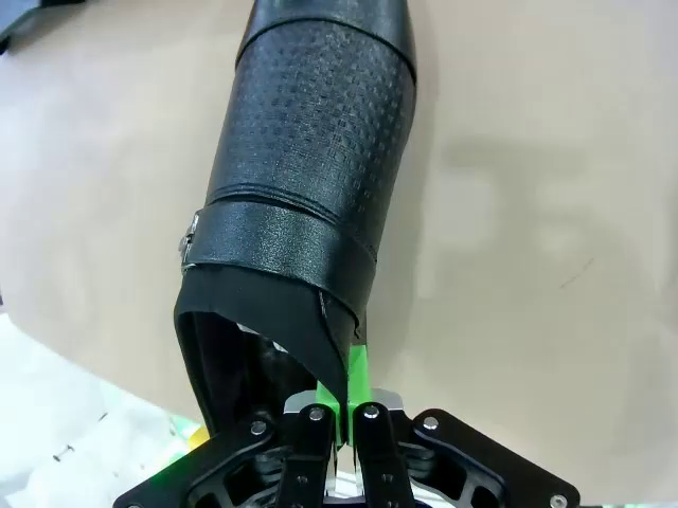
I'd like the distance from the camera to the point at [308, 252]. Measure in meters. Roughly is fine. Around 0.11 m
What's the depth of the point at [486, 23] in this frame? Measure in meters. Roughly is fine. Around 0.18 m
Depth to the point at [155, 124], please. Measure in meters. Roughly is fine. Around 0.26 m
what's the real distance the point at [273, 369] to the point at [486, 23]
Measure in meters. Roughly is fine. Around 0.21 m
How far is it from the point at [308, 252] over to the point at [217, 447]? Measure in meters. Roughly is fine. Around 0.06 m
